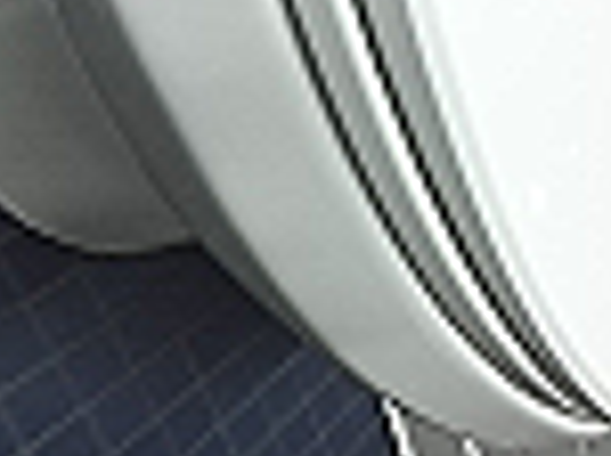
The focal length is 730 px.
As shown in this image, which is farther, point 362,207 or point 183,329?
point 183,329

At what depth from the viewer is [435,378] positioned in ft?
0.977

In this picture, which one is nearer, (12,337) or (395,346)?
(395,346)

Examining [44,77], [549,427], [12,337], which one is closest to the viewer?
[549,427]

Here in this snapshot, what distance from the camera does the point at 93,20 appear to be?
241 millimetres

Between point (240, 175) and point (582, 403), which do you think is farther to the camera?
point (582, 403)

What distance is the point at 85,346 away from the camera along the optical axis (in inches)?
24.95

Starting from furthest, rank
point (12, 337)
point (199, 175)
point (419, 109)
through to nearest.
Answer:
point (12, 337)
point (199, 175)
point (419, 109)

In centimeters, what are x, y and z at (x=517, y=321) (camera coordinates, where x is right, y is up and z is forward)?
(7.4, -3.3, 24.7)

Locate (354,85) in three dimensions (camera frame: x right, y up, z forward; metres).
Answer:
(0.014, 0.039, 0.203)

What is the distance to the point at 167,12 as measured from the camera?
21.3cm

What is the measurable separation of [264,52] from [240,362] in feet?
1.874

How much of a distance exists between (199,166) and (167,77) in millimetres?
30

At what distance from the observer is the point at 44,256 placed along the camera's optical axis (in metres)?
0.607

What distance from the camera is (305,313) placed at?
27.3 centimetres

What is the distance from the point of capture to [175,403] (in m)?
0.696

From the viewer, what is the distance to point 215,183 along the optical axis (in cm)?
24.2

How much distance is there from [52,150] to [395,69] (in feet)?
1.152

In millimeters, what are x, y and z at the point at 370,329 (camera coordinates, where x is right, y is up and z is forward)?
(25, -39, 277)

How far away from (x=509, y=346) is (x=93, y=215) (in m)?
0.366

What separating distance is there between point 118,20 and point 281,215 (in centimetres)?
7.5

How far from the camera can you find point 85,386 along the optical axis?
0.634 metres
